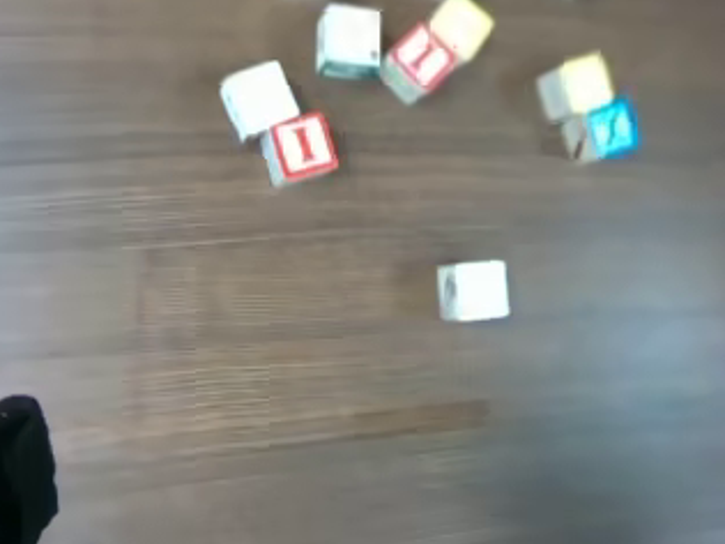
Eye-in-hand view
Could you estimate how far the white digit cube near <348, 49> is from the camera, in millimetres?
409
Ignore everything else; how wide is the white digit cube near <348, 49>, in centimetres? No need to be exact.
3
